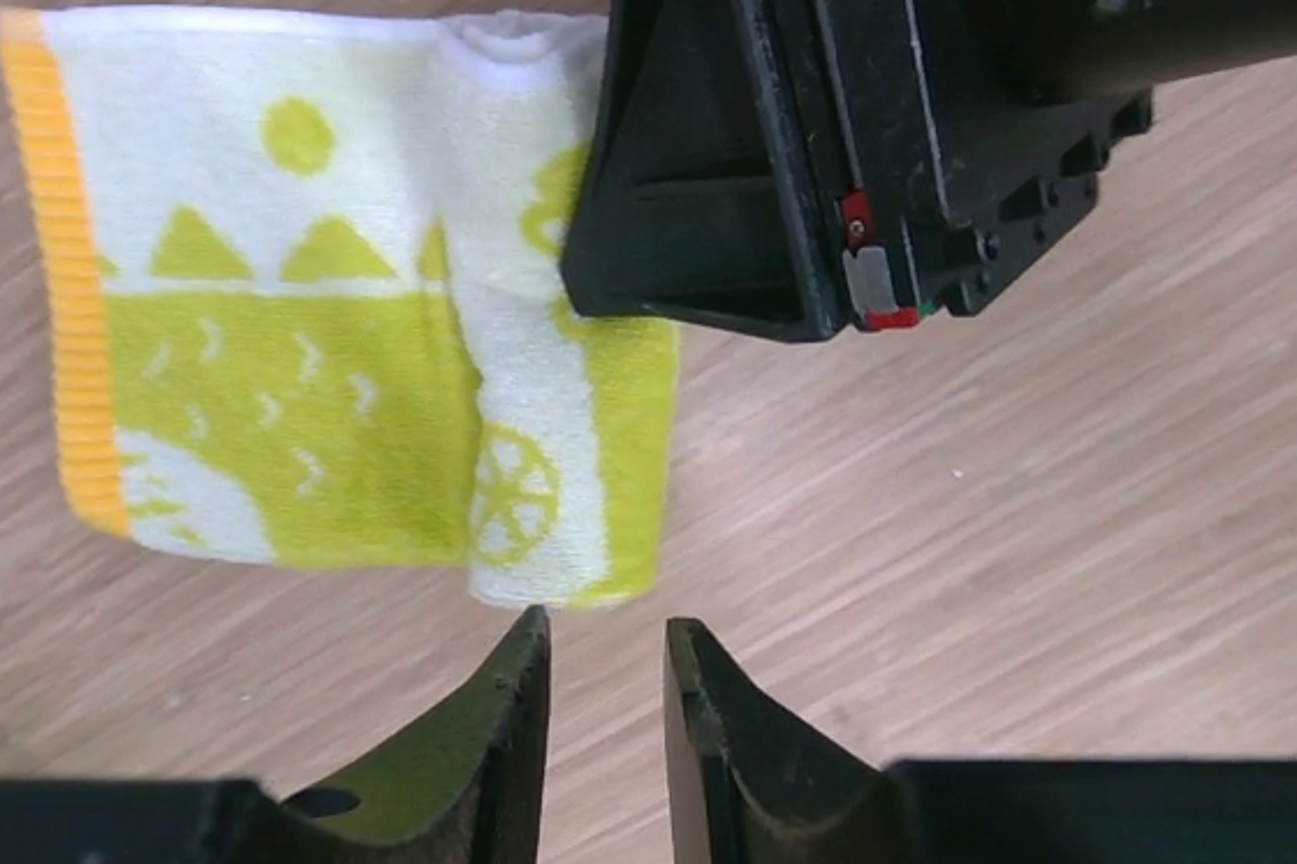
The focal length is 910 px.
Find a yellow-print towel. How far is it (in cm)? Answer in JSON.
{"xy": [332, 364], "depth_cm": 21.6}
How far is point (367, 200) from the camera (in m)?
0.205
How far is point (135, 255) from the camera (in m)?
0.208
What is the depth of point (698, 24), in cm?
13.9
